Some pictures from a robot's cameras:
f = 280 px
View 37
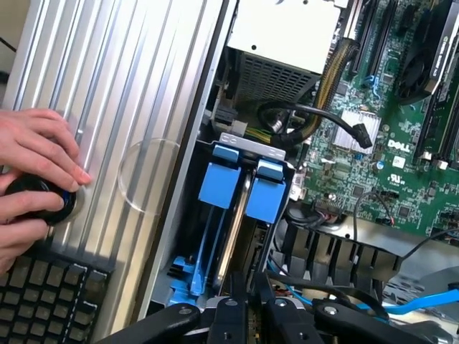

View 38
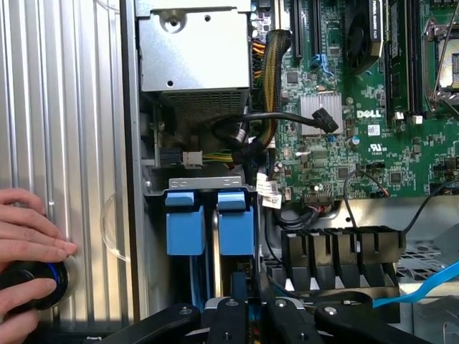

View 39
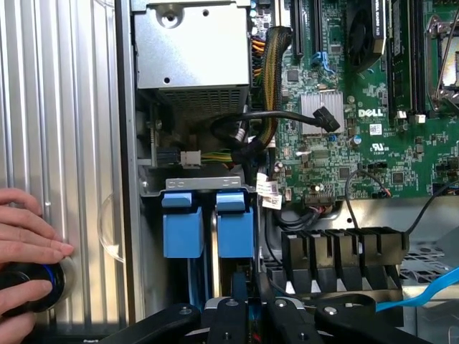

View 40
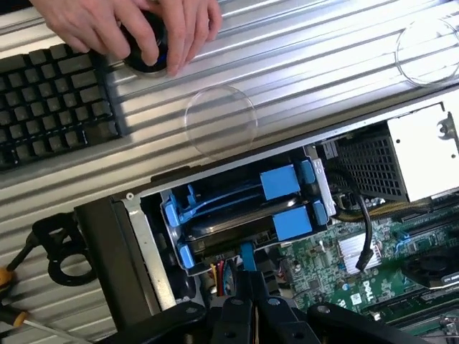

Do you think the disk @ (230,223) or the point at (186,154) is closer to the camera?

The disk @ (230,223).

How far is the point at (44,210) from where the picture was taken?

Approx. 35.7 cm.

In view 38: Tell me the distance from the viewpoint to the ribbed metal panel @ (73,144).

Approx. 33.4 cm.

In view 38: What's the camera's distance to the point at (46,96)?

Approx. 33.4 cm.

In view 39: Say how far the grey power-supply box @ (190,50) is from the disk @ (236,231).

Approx. 10.6 cm.

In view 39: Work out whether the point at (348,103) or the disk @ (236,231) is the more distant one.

The point at (348,103).

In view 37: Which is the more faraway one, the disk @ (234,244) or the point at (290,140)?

The point at (290,140).

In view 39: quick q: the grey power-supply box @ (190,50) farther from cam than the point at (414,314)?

No.

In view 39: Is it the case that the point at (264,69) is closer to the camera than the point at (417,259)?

Yes.

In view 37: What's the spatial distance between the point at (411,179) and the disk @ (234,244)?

Approx. 25.0 cm.

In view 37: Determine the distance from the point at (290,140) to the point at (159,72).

Approx. 19.4 cm.

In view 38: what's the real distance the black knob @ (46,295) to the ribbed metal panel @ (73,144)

Approx. 16.8 cm.

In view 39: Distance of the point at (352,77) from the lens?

Approx. 30.2 cm.

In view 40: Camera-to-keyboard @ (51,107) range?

Approx. 32.2 cm.

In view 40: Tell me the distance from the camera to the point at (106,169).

Approx. 36.0 cm.

